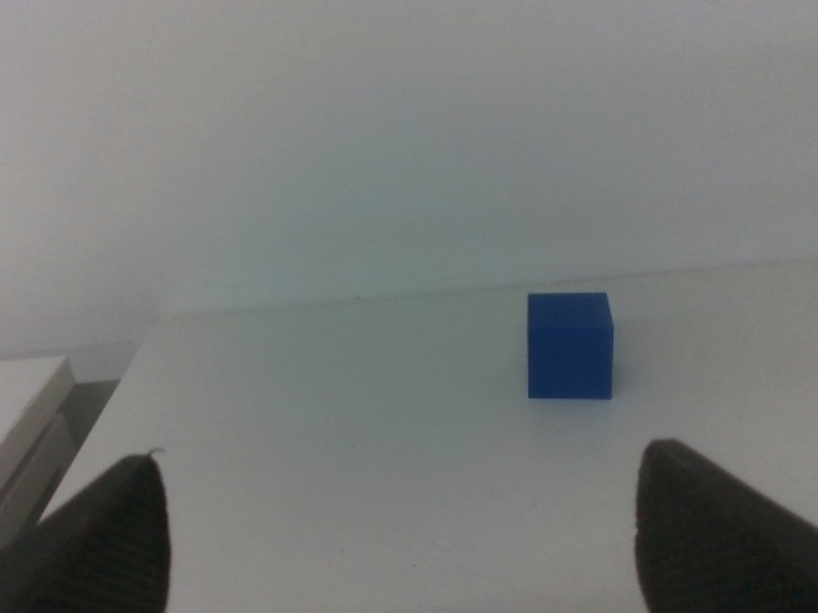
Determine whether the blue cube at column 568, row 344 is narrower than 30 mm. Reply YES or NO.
NO
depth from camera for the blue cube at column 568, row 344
About 470 mm
